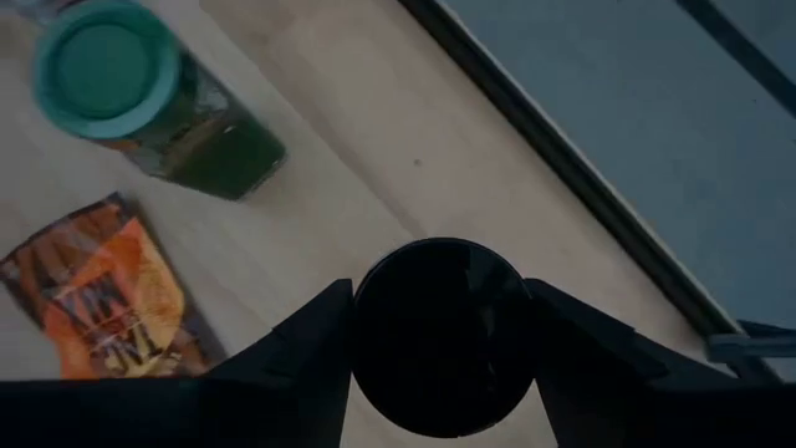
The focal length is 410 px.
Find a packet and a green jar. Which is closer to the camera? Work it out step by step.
Packet: at (87, 275), depth ≈ 20.9 cm
Green jar: at (126, 92), depth ≈ 12.0 cm
Depths: 12.0 < 20.9
Closer: green jar
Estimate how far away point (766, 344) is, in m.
0.325
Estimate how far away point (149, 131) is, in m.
0.126
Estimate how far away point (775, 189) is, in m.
1.109
